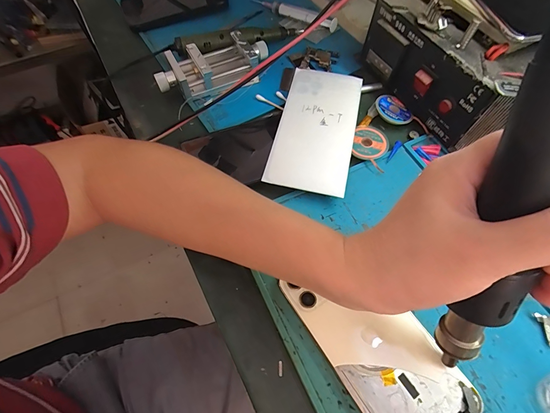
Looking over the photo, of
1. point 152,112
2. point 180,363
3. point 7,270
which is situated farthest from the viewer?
point 180,363

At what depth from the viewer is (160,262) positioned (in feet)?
3.421

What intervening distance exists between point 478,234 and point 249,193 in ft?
0.438

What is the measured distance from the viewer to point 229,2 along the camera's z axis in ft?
1.453

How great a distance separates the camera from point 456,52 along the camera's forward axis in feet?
0.911

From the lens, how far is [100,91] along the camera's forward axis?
3.722ft

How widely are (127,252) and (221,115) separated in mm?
864

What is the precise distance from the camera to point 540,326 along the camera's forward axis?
243mm

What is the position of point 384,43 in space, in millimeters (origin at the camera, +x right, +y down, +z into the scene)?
(122, -181, 332)

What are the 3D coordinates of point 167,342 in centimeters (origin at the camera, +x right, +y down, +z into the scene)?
(-16.0, 20.2, 44.4)

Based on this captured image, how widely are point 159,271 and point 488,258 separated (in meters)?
1.058

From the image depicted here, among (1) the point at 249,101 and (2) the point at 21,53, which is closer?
(1) the point at 249,101

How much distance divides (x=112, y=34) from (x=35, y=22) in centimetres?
55.2

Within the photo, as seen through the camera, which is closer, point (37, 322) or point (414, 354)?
point (414, 354)

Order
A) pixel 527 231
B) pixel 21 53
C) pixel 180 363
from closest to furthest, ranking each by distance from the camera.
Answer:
pixel 527 231 < pixel 180 363 < pixel 21 53

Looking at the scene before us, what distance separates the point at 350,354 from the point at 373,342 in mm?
20

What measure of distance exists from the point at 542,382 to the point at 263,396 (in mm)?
209

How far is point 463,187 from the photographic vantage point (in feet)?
0.488

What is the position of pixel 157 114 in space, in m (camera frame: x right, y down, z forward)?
(-0.139, -0.109, 0.355)

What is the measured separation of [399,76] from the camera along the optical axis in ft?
1.104

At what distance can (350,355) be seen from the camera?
22.7 cm

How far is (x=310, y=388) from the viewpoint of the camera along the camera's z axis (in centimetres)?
22.3

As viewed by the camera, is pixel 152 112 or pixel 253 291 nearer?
pixel 253 291
